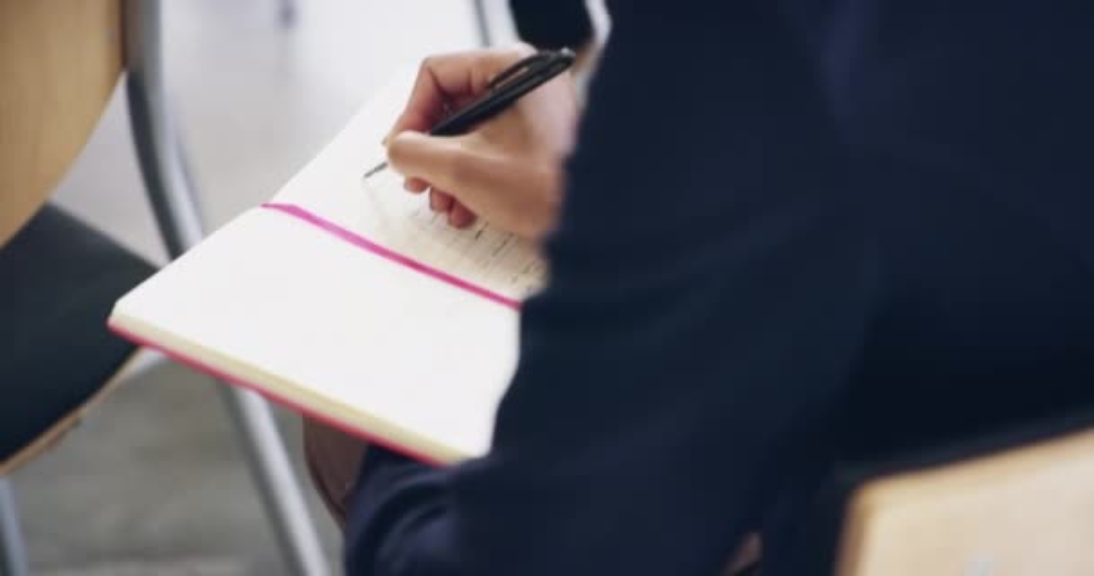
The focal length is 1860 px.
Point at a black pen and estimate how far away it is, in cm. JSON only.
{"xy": [502, 92], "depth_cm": 96.6}
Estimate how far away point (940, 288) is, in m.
0.690
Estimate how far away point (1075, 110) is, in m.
0.682
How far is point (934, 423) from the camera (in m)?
0.737
